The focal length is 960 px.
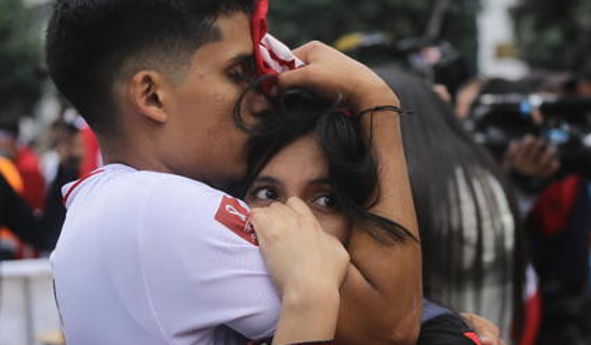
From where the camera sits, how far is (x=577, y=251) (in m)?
3.93

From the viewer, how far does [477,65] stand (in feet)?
54.1

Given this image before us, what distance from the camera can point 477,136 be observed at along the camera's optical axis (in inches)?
155

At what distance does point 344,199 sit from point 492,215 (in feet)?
4.82

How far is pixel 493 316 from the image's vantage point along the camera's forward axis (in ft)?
10.2

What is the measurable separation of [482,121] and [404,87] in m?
1.14

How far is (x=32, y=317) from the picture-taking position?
19.3ft

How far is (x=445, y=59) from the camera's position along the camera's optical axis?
4642 mm

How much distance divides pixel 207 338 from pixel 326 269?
0.70 ft

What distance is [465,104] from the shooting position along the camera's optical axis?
509 centimetres

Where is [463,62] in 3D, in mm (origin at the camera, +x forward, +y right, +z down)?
(4970, 872, -571)

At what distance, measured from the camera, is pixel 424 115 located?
291 cm

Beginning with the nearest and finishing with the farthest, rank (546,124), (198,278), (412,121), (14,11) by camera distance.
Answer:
(198,278) → (412,121) → (546,124) → (14,11)

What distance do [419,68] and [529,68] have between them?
42.1 feet

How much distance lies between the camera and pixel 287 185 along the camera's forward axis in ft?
5.63

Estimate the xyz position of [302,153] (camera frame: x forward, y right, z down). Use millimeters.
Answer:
(1719, 13, -34)

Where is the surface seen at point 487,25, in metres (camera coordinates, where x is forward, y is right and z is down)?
(24.14, 4.83, -3.69)

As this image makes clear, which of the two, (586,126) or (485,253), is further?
(586,126)

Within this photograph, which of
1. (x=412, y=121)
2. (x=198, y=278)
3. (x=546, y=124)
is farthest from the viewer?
(x=546, y=124)

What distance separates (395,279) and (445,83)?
316 cm

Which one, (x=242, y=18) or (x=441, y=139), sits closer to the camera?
(x=242, y=18)

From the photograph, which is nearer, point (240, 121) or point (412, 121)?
point (240, 121)

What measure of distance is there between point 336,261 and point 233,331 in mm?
204
